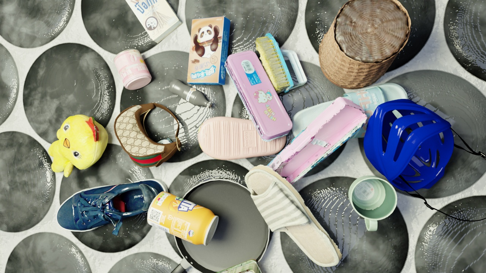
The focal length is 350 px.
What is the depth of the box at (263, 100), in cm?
75.9
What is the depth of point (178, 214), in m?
0.724
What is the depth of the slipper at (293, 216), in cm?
72.7
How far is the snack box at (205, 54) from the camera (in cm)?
80.4
